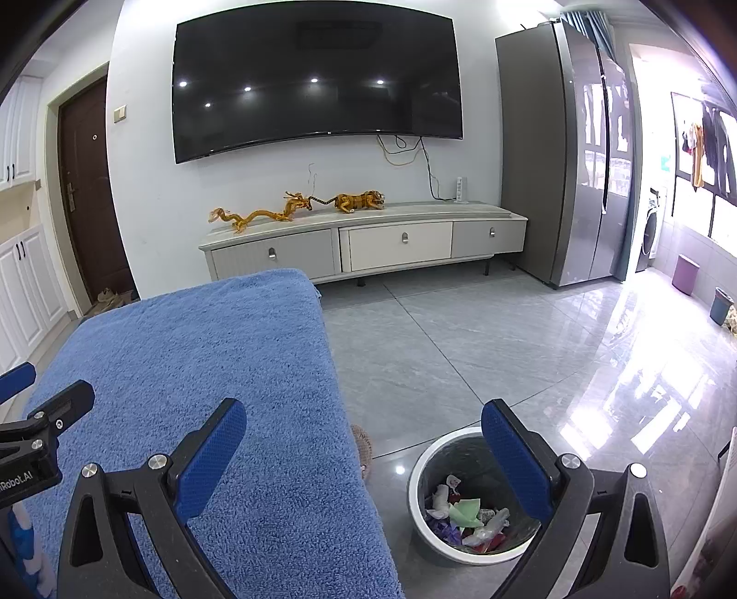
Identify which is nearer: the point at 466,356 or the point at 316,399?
the point at 316,399

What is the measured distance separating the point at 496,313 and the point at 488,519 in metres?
1.036

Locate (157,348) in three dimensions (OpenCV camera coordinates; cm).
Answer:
(-30.6, 4.1, 33.6)

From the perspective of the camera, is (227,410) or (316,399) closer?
(227,410)

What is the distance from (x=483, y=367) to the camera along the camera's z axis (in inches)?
38.13

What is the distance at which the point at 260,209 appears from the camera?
133.3cm

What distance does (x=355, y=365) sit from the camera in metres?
1.004

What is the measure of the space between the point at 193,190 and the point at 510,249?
1857mm

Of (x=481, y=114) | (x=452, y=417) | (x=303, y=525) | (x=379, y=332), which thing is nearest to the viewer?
(x=303, y=525)

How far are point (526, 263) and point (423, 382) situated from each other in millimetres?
1259

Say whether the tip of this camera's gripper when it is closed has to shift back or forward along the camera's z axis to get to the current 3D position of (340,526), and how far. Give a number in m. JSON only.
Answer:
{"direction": "forward", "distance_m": 0.028}

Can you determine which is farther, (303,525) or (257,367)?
(257,367)

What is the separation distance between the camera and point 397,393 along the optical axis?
0.886 meters

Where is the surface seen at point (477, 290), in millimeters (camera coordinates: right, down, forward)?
(623, -168, 1465)

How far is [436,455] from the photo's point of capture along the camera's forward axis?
1.374 ft

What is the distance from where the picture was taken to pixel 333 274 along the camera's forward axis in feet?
4.404

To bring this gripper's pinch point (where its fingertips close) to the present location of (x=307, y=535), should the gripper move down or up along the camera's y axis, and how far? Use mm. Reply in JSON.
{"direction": "down", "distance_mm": 110}

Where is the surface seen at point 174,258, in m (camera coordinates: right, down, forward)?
(-1.063, -0.352, 1.303)

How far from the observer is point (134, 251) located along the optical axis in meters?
1.197

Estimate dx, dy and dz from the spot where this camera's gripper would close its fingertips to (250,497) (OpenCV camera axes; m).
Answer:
(-0.088, 0.098, 0.044)

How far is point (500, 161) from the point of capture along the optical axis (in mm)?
1552

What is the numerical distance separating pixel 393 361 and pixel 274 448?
821 mm

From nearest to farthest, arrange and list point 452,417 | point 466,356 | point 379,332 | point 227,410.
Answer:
point 227,410, point 452,417, point 466,356, point 379,332

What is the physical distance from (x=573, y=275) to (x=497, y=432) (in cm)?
186.3

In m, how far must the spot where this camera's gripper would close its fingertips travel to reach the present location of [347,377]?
0.842

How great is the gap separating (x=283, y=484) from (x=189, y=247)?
5.021 feet

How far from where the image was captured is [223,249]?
110.7 cm
